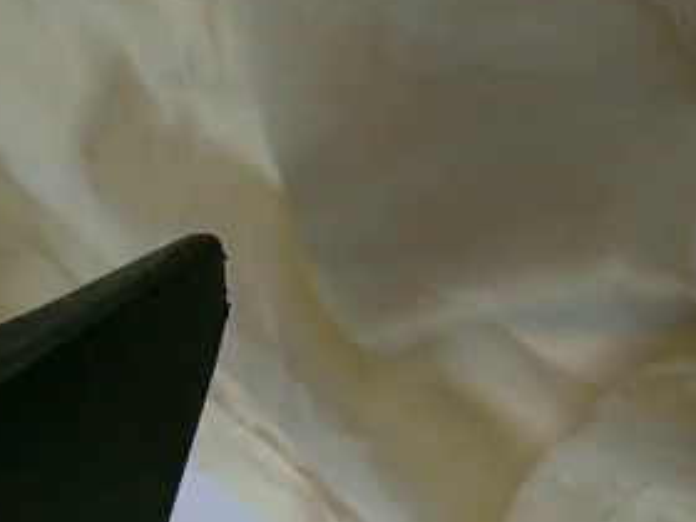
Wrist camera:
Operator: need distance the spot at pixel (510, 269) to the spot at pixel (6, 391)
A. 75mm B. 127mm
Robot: A. 75mm
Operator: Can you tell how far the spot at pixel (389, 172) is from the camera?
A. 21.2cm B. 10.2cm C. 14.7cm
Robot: C. 14.7cm
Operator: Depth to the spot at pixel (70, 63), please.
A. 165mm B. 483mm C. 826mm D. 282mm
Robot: A. 165mm
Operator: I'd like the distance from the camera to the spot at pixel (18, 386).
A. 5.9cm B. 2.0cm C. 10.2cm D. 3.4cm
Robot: C. 10.2cm
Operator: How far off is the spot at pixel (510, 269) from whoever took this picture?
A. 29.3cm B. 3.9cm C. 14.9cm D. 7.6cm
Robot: C. 14.9cm
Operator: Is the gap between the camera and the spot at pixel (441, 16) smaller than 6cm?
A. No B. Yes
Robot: A. No
